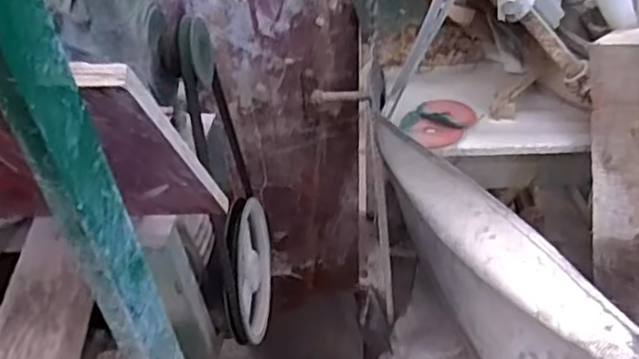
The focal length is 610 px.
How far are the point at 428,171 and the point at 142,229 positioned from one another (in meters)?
0.368

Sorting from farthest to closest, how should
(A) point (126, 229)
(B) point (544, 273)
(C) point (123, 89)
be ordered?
(B) point (544, 273) → (A) point (126, 229) → (C) point (123, 89)

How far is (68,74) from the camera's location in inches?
15.79

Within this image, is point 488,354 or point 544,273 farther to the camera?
point 488,354

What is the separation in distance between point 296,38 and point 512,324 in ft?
1.878

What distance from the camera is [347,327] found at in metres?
1.454

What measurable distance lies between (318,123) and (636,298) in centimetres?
63.8

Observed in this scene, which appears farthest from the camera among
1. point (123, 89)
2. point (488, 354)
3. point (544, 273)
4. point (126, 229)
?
point (488, 354)

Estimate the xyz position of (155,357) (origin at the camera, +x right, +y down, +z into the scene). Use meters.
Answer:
(-0.128, 0.145, 0.511)

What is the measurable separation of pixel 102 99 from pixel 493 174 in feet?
2.335

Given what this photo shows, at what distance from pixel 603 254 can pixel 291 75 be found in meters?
0.592

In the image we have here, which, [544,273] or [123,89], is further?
[544,273]

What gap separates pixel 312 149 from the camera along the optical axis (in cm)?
121.7

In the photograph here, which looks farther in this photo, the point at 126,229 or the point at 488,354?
the point at 488,354

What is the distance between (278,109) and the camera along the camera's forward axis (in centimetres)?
111.9

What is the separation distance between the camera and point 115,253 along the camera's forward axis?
0.448m

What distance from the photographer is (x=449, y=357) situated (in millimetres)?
1249

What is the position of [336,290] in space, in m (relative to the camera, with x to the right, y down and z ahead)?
(0.050, 0.280, 1.533)

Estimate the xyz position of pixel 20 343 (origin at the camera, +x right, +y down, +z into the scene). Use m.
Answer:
(-0.256, 0.146, 0.575)

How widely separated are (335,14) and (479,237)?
0.457 m

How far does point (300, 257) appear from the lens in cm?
142.3

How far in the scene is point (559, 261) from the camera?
0.720 m

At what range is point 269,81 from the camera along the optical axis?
1.078 metres
